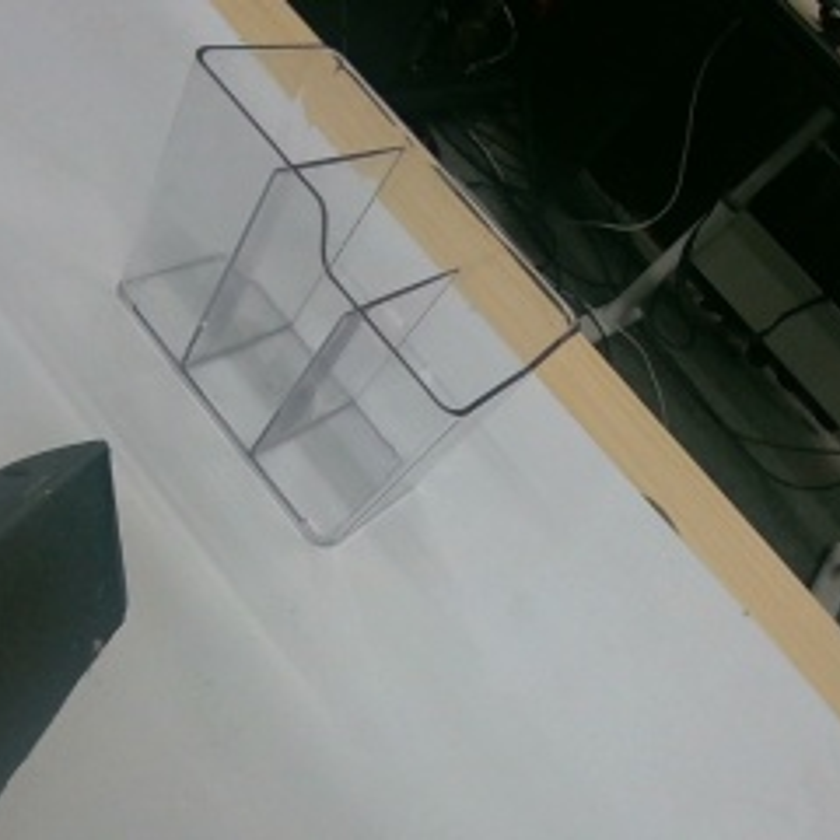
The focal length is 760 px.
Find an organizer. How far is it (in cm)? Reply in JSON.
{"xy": [309, 316], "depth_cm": 22.1}
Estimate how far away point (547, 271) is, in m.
1.781
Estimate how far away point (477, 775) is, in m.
0.248
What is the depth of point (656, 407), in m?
1.703
